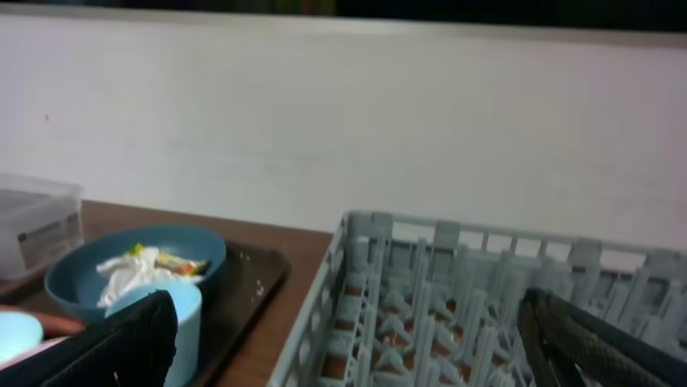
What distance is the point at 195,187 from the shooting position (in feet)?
2.25

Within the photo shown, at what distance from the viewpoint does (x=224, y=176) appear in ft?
2.19

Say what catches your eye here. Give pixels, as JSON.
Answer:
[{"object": "rack", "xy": [451, 290]}]

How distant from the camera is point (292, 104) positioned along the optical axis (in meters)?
0.60

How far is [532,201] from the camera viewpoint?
588 mm

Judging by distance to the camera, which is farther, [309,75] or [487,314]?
[309,75]

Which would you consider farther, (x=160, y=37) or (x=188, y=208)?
(x=188, y=208)

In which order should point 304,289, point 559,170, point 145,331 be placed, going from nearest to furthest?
1. point 145,331
2. point 304,289
3. point 559,170

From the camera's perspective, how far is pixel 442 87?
0.56 metres

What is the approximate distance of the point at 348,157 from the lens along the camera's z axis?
0.62 m

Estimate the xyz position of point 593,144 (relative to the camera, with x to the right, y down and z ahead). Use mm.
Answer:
(400, -74, 546)

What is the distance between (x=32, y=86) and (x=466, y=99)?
0.82 m

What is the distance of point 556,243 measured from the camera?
493 mm

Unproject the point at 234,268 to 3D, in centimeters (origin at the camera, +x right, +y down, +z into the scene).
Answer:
(-16.1, 11.6, 52.9)

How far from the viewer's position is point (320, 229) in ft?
2.19

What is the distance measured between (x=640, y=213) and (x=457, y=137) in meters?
0.32

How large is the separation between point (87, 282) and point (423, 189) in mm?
517

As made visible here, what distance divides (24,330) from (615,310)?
2.242 feet
